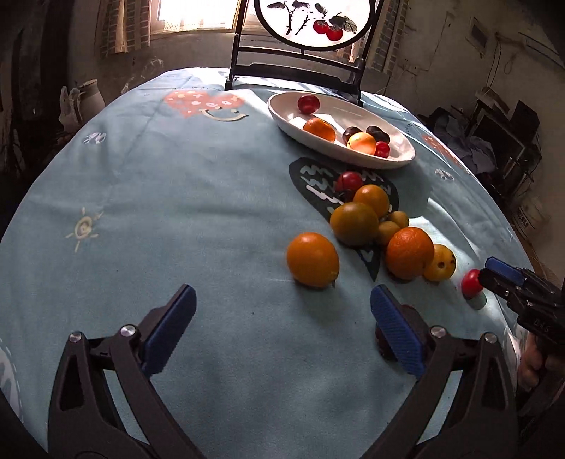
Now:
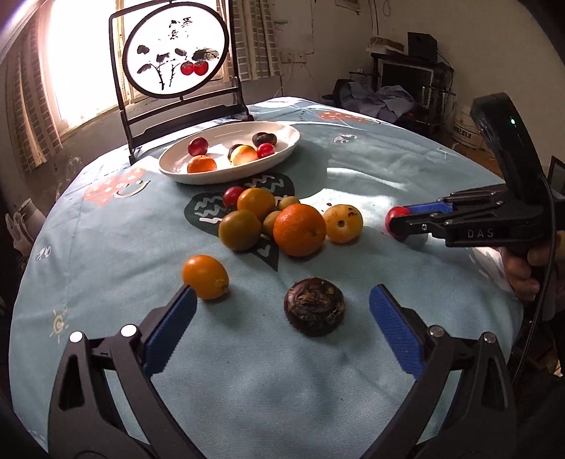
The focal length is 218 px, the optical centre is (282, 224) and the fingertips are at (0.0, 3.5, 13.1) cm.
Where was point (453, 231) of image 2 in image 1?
[528, 313]
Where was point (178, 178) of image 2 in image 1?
[290, 129]
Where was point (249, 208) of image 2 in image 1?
[373, 207]
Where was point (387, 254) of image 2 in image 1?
[456, 308]
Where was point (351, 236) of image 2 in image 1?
[440, 278]
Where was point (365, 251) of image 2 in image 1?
[443, 297]
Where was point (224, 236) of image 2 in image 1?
[340, 224]
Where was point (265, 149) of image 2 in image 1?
[382, 148]
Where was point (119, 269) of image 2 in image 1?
[193, 197]
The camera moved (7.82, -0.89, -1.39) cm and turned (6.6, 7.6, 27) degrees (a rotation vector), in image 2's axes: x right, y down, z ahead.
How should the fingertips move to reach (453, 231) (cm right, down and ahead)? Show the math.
Same point in image 1: (528, 313)
Lens distortion: too large to triangulate
Depth ~ 11.7 cm
Right of the camera ~ 11.9 cm
Down from the camera ~ 0.5 cm
From the fingertips = (right, down, depth) - fingertips = (11.9, 0.5, 11.7) - (0.0, 3.5, 13.1) = (11.9, -3.0, -1.4) cm
Between the fingers? no
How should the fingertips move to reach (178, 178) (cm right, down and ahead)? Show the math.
Same point in image 1: (290, 129)
Lens distortion: too large to triangulate
Depth ~ 27.6 cm
Right of the camera ~ -14.6 cm
Down from the camera ~ -6.5 cm
From the fingertips = (right, down, depth) - fingertips = (-14.6, -6.5, 27.6) - (0.0, 3.5, 13.1) = (-14.6, -10.0, 14.5) cm
Between the fingers? no
